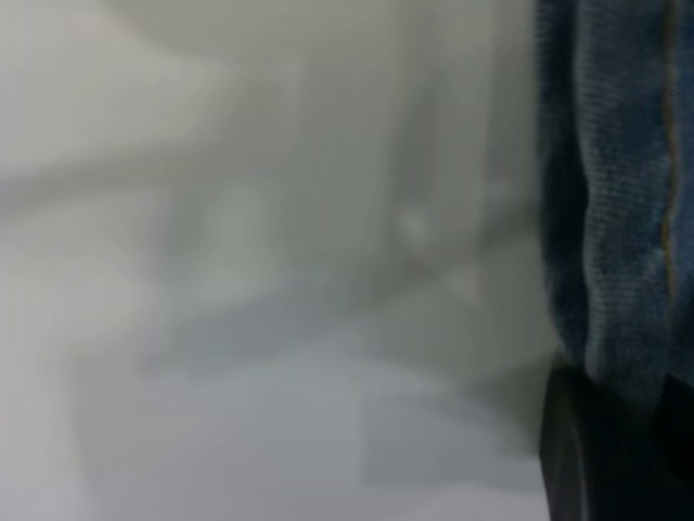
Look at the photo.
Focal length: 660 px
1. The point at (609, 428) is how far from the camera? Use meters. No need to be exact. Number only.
0.10
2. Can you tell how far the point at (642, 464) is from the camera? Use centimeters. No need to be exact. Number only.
9
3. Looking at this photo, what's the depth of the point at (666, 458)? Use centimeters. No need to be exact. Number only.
10
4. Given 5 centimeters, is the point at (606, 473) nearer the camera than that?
No.
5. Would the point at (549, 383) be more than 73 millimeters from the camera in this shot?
Yes.
